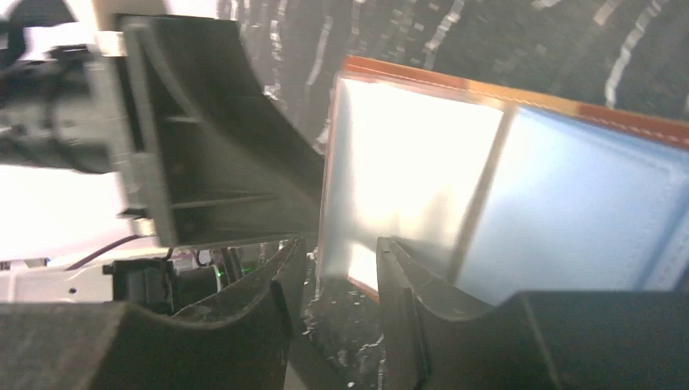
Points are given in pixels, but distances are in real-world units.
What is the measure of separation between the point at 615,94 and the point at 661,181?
0.027 meters

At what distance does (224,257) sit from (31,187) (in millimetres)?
406

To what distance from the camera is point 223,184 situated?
16.5 centimetres

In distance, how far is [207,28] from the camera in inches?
6.68

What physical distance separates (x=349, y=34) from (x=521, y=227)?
0.153m

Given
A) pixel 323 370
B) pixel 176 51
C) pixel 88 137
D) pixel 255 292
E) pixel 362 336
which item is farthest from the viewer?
pixel 323 370

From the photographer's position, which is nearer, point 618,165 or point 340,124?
point 618,165

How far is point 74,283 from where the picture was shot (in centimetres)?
38.5

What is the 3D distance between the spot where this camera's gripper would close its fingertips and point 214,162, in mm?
62

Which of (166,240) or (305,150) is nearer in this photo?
(166,240)

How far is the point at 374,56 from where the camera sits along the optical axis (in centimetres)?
18.8

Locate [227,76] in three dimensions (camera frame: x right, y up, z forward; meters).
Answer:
(-0.059, 0.061, 0.176)

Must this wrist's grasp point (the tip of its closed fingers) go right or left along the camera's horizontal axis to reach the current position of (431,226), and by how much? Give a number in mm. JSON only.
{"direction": "right", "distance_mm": 42}

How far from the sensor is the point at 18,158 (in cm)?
17.5

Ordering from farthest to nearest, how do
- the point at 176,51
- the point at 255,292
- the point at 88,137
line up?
the point at 88,137 > the point at 176,51 > the point at 255,292

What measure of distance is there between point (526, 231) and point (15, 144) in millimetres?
228

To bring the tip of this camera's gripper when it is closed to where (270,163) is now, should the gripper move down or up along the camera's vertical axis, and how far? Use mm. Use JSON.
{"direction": "up", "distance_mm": 34}

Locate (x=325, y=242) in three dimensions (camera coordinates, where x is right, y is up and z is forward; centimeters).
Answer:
(-0.9, -2.1, 16.8)

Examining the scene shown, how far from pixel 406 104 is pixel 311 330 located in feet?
0.658

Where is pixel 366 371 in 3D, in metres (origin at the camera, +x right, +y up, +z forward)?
(0.012, -0.103, 0.209)

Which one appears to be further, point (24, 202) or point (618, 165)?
point (24, 202)

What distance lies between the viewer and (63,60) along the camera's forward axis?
0.168 m

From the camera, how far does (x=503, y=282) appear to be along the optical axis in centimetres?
12.0

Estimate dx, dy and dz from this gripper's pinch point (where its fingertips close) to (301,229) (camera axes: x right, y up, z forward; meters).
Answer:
(-0.014, 0.002, 0.028)

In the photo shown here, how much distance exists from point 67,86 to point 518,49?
0.631 ft

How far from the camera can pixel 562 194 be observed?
10.2cm

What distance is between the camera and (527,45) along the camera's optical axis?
116 mm
